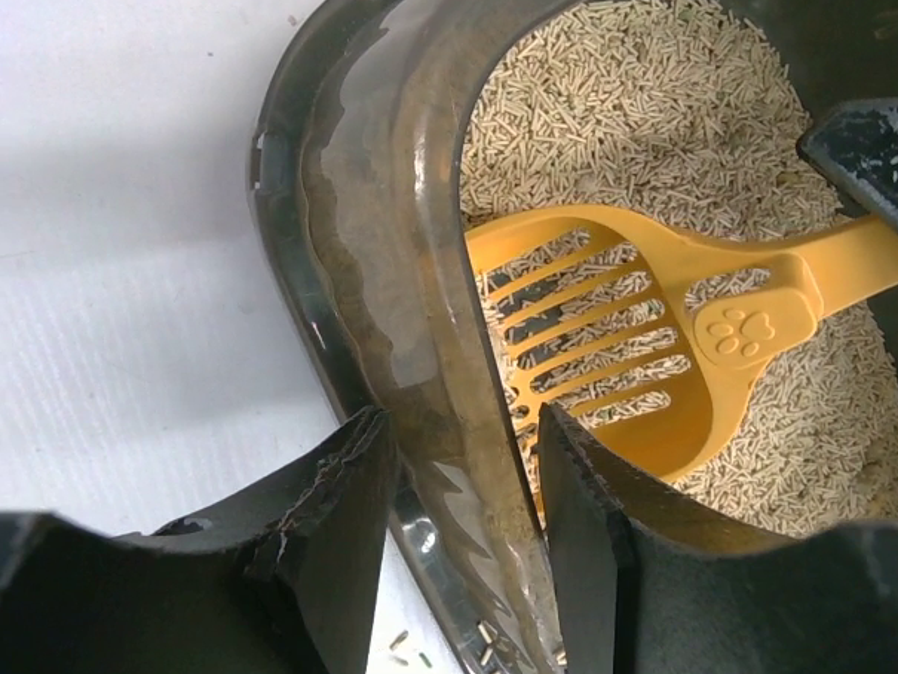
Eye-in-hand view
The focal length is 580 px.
fingertips to the yellow slotted scoop - 10.4cm
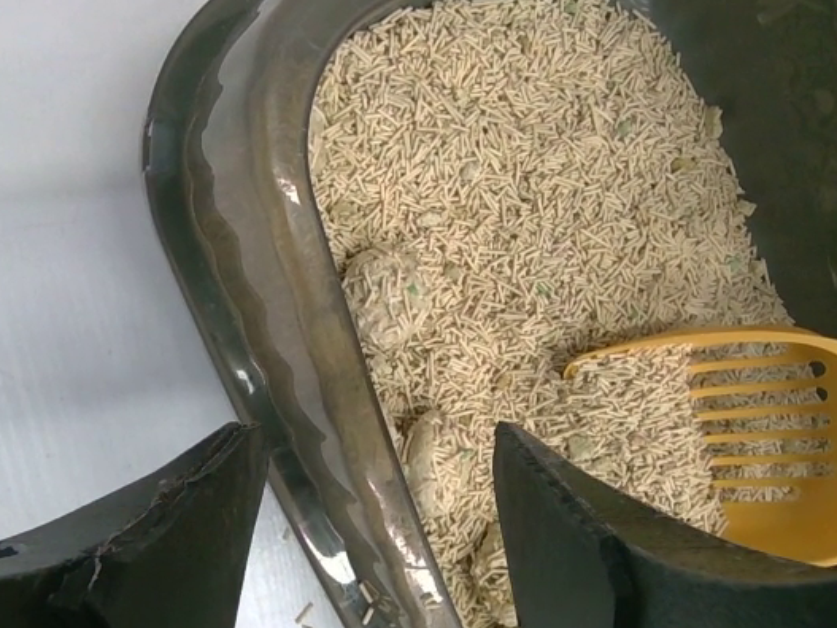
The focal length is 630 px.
fingertips to the yellow slotted scoop - 21.8cm
